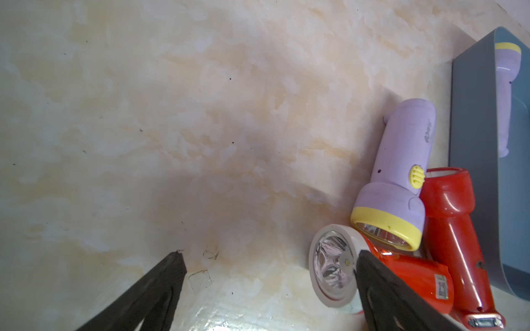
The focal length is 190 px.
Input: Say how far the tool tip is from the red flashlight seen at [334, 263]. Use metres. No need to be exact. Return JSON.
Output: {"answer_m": 0.05}
